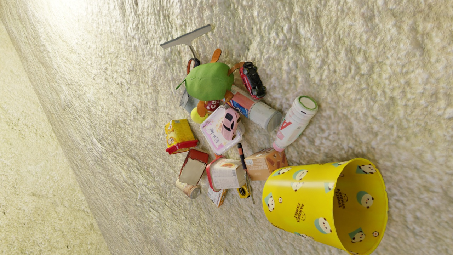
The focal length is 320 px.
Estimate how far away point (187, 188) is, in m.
1.428
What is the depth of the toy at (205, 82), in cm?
102.4
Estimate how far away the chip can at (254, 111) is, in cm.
103.0
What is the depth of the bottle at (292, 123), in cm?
94.0
